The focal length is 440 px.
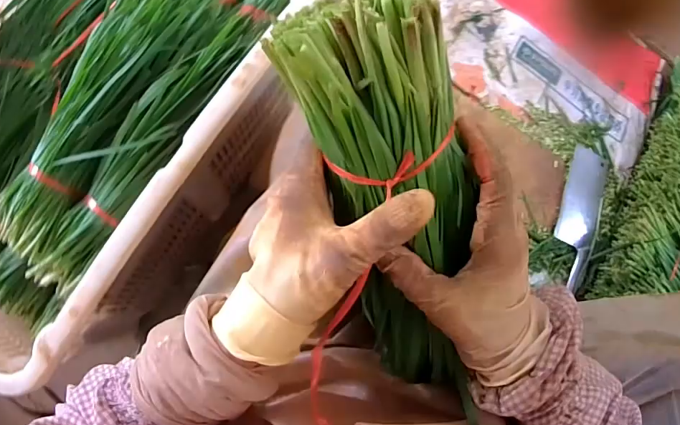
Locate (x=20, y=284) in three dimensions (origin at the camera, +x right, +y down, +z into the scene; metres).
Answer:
(-0.406, 0.104, 0.452)

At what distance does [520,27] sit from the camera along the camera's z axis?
2.789 feet

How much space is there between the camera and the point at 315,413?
10.33 inches

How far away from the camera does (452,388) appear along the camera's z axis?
31.1 cm

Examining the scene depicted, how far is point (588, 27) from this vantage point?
0.872 metres

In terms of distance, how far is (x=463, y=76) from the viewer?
0.819 meters

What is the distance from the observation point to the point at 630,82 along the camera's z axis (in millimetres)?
833

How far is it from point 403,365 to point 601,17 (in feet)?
3.339

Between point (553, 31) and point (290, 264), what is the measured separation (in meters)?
0.931

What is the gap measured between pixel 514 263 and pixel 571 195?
25.22 inches

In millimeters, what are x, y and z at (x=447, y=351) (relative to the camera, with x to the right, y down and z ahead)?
(79, 101, 302)

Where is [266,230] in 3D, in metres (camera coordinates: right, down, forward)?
(-0.041, 0.010, 0.244)

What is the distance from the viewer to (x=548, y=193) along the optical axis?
0.786 m

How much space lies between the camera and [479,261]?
249 millimetres

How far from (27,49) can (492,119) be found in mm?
827

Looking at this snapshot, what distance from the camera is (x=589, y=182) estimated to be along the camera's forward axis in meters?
0.787
